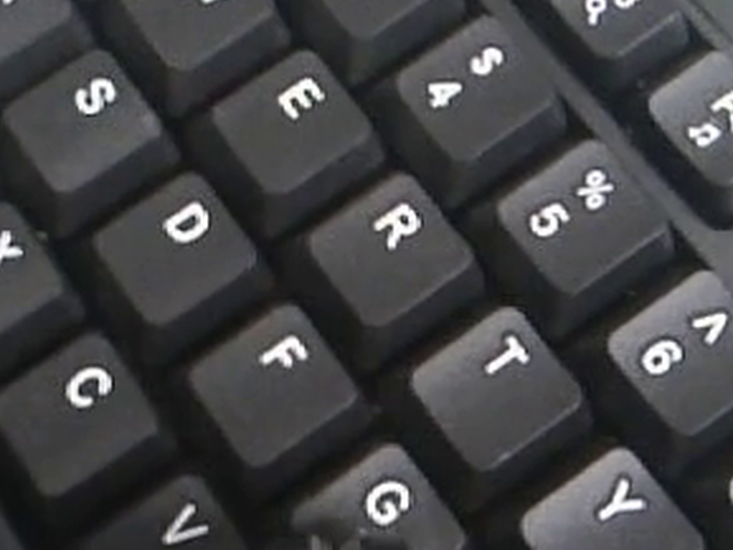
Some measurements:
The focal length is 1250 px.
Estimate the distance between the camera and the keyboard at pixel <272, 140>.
5.6 in
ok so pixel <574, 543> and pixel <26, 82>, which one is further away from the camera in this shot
pixel <26, 82>
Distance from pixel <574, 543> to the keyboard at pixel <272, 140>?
2.2 in
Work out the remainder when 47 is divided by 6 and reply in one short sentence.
The remainder is 5.
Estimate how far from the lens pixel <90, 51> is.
5.8 in
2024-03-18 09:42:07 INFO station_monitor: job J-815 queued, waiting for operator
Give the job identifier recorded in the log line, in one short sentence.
The job identifier is J-815.
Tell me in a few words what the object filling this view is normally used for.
Typing on a computer
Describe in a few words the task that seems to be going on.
Possibly pressing or inspecting keys
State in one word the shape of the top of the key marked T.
Square
